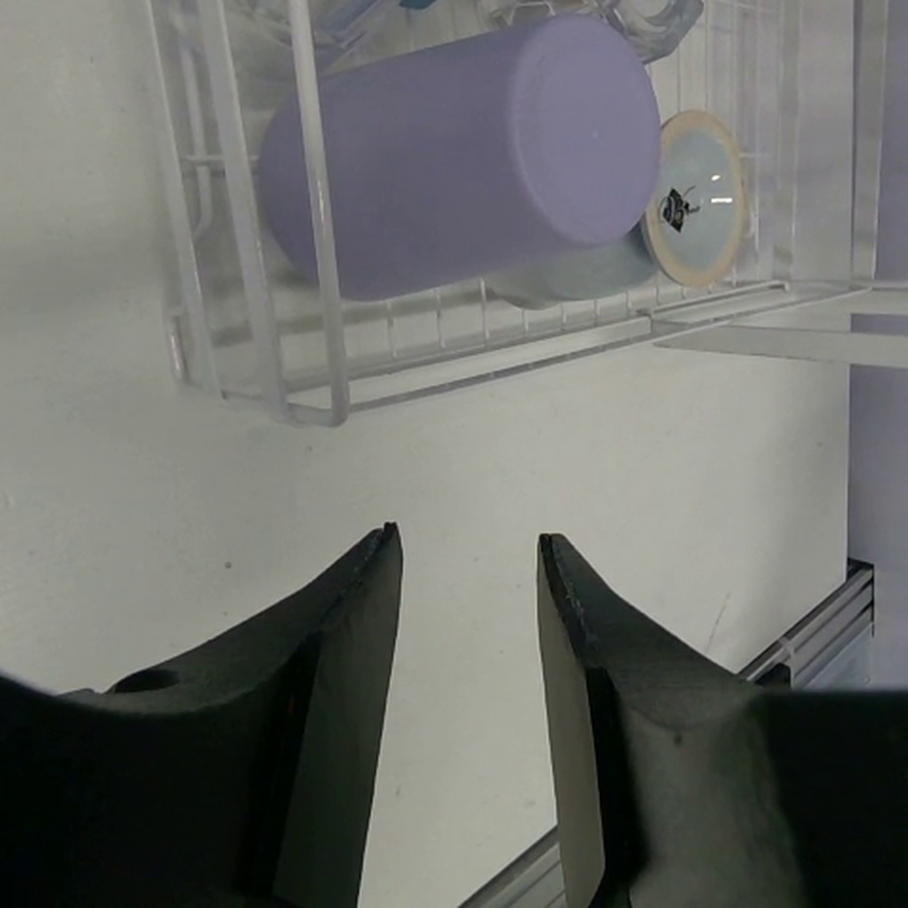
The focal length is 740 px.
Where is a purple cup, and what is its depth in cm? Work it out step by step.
Position in the image: (488, 152)
Edge pixels: (459, 42), (516, 264)
Apparent size = √((516 − 459)² + (264 − 42)²) = 229 px
True size ≈ 6.2 cm
Depth = focal length × true size / apparent size = 740 × 6.2 / 229 = 20.0 cm
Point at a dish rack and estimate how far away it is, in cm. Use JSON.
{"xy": [791, 70], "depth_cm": 55.0}
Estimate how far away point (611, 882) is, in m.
0.07
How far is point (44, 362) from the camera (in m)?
0.28
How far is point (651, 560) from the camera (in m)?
0.55
